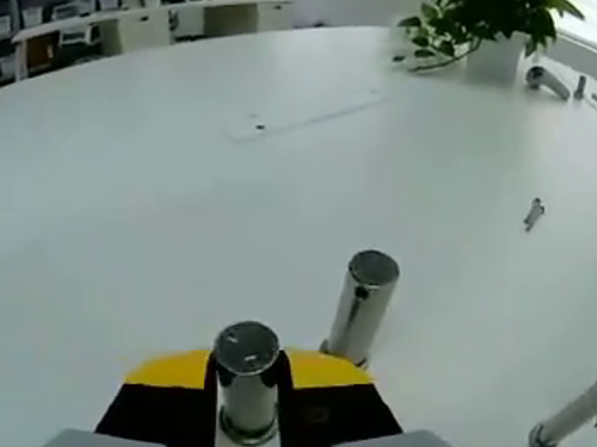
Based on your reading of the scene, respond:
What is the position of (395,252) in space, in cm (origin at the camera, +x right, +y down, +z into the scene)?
(6.5, 2.0, 23.3)

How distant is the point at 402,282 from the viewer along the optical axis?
0.692 feet

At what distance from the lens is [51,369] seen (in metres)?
0.139

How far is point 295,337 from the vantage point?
177mm

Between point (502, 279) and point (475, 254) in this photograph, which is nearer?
point (502, 279)

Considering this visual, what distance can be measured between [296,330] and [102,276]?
0.121m

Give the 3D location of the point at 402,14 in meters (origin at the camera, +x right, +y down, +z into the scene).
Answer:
(0.894, -1.627, 2.446)

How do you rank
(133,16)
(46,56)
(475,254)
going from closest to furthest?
(475,254)
(133,16)
(46,56)

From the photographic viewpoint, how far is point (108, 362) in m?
0.150

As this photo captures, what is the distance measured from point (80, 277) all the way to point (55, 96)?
1.526 feet

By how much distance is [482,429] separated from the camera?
13.6cm

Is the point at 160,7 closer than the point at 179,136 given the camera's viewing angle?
No

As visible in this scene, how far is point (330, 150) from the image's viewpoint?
34.4 centimetres

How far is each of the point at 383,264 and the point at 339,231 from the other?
11.5cm

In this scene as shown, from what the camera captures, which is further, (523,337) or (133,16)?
(133,16)

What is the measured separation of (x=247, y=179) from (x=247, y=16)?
10.453 ft

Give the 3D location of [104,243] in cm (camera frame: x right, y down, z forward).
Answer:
(-12.9, 1.6, 21.7)

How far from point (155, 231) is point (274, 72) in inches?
16.79

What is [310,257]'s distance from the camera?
0.225 meters

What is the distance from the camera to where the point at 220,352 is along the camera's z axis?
0.332 ft

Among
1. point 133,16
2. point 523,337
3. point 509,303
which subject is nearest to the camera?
point 523,337

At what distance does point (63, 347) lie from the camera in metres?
0.151

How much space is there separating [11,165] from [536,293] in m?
0.488
